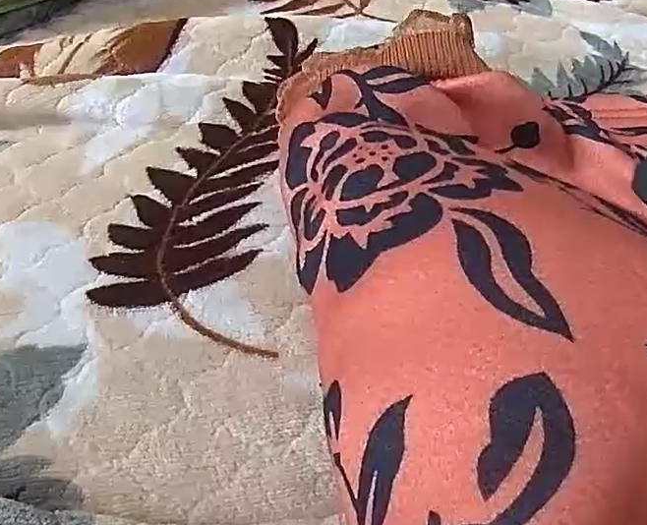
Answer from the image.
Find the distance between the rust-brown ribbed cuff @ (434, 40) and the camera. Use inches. 8.2
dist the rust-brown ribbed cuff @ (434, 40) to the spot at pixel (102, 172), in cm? 14.7
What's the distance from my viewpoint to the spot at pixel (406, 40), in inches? 8.3
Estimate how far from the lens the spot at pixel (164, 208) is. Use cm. 23.2
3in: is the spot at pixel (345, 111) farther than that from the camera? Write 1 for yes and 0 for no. 1
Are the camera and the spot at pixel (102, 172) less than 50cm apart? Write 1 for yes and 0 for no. 1
